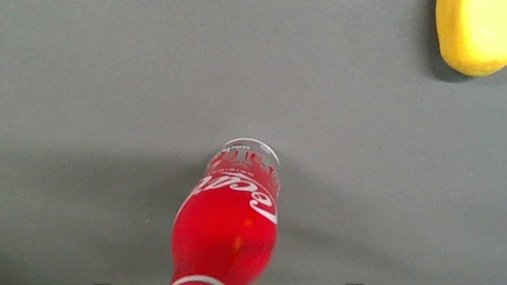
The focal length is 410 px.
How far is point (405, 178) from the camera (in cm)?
30.4
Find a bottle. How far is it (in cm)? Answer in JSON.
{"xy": [225, 227], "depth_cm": 16.6}
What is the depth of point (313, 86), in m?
0.29
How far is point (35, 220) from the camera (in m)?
0.33
